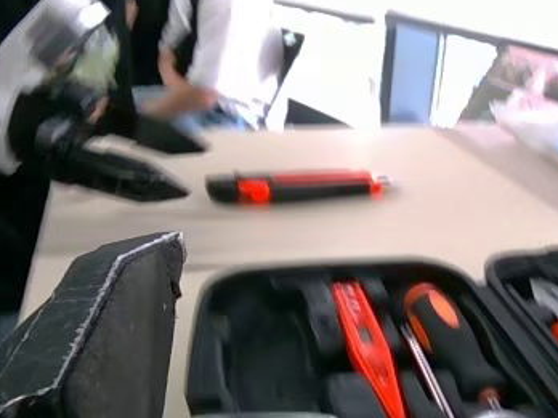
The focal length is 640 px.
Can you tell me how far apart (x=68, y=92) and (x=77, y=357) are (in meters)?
0.355

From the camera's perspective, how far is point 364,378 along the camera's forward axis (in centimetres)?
24.8

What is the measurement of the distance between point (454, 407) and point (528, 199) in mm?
311

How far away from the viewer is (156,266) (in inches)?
3.58

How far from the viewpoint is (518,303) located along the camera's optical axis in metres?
0.294

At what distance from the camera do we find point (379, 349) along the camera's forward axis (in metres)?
0.265

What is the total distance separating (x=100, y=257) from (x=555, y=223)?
0.445 meters

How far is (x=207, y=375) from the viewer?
9.42 inches

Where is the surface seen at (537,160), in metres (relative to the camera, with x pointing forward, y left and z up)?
(0.594, -0.251, 0.047)

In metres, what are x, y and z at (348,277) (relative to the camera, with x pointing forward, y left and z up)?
(0.327, -0.037, -0.036)

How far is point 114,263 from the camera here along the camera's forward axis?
79 millimetres

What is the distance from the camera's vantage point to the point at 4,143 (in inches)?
15.30

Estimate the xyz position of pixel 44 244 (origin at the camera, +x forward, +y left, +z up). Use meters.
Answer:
(0.400, 0.143, -0.022)

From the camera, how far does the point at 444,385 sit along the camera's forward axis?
25.0cm

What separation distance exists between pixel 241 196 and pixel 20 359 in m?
0.410

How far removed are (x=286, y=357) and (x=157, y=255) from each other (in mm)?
204

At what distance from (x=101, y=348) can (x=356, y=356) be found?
0.208m

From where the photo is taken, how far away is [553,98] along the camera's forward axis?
95.0cm
